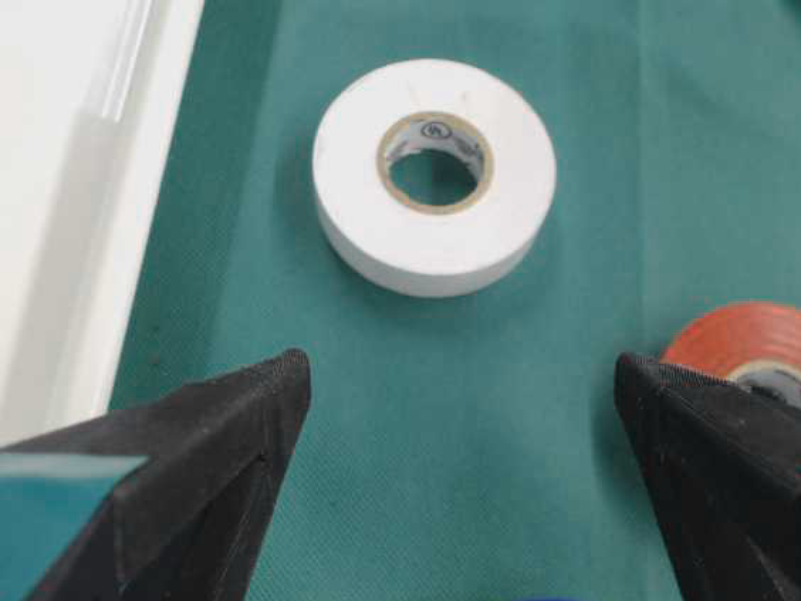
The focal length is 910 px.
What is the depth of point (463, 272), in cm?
26.5
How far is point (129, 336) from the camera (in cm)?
26.6
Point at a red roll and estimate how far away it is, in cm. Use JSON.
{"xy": [781, 351], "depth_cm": 26.9}
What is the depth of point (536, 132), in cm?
28.2
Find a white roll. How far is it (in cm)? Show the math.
Location: (408, 107)
Endpoints: (314, 178), (554, 178)
Span in pixels = 554 − 314 = 240 px
Actual span ≈ 7.3 cm
Distance = focal length × actual span / span in pixels = 910 × 7.3 / 240 = 27.7 cm
